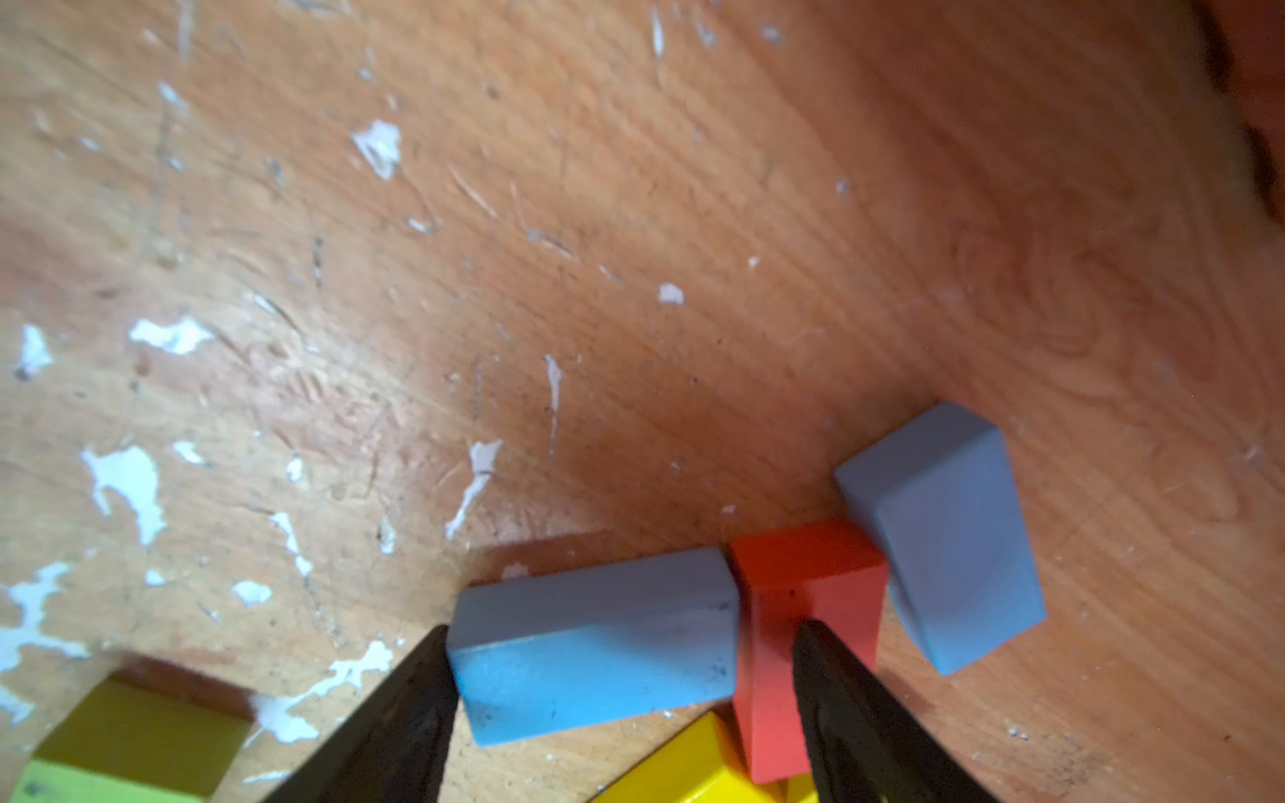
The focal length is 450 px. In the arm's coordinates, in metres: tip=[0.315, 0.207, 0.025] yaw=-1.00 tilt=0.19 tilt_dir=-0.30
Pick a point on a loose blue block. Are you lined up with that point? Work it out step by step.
Loose blue block: pixel (591, 647)
Spot straight below the gripper: (632, 648)
Error right in the picture ≈ -0.009 m
Error up in the picture ≈ 0.006 m
Picture right, in the arm's axes = (cos(yaw), sin(yaw)) = (cos(-1.00), sin(-1.00)) = (0.540, -0.841)
Picture up, in the arm's axes = (-sin(yaw), cos(yaw)) = (0.841, 0.540)
Move = error right × picture right + error up × picture up = -0.009 × (0.540, -0.841) + 0.006 × (0.841, 0.540) = (0.000, 0.011) m
Goal = tip + move = (0.315, 0.207) + (0.000, 0.011) = (0.315, 0.218) m
Distance to move = √(0.000² + 0.011²) = 0.011 m
Lined up (within 0.02 m)? 0.011 < 0.02, so yes
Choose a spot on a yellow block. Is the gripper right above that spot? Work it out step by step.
Yellow block: pixel (697, 765)
Spot straight below the gripper: (632, 648)
Error right in the picture ≈ 0.017 m
Error up in the picture ≈ -0.043 m
Picture right, in the arm's axes = (cos(yaw), sin(yaw)) = (cos(-1.00), sin(-1.00)) = (0.540, -0.841)
Picture up, in the arm's axes = (-sin(yaw), cos(yaw)) = (0.841, 0.540)
Move = error right × picture right + error up × picture up = 0.017 × (0.540, -0.841) + (-0.043) × (0.841, 0.540) = (-0.027, -0.038) m
Goal = tip + move = (0.315, 0.207) + (-0.027, -0.038) = (0.288, 0.169) m
Distance to move = √((-0.027)² + (-0.038)²) = 0.047 m
Lined up (within 0.02 m)? 0.047 ≥ 0.02, so no
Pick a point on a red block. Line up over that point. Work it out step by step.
Red block: pixel (805, 571)
Spot straight below the gripper: (632, 648)
Error right in the picture ≈ 0.036 m
Error up in the picture ≈ 0.016 m
Picture right, in the arm's axes = (cos(yaw), sin(yaw)) = (cos(-1.00), sin(-1.00)) = (0.540, -0.841)
Picture up, in the arm's axes = (-sin(yaw), cos(yaw)) = (0.841, 0.540)
Move = error right × picture right + error up × picture up = 0.036 × (0.540, -0.841) + 0.016 × (0.841, 0.540) = (0.033, -0.022) m
Goal = tip + move = (0.315, 0.207) + (0.033, -0.022) = (0.348, 0.185) m
Distance to move = √(0.033² + (-0.022)²) = 0.040 m
Already lined up (within 0.02 m)? 0.040 ≥ 0.02, so no
